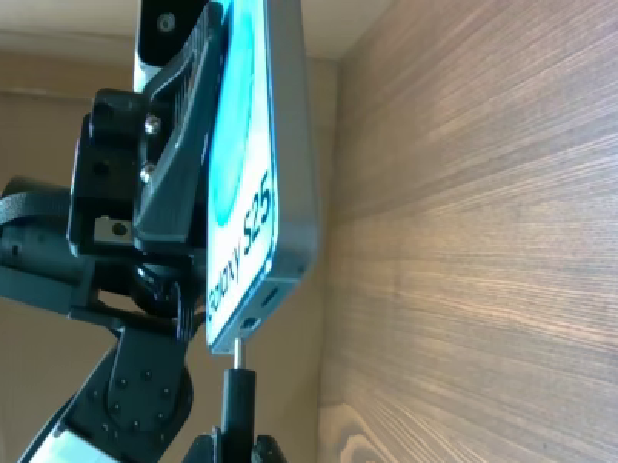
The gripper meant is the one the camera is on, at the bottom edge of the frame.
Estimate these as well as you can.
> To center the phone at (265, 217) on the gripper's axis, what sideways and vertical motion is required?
right 0.005 meters, up 0.045 meters
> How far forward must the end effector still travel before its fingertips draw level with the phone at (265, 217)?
approx. 0.008 meters
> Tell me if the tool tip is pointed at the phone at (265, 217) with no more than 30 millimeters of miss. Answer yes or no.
no
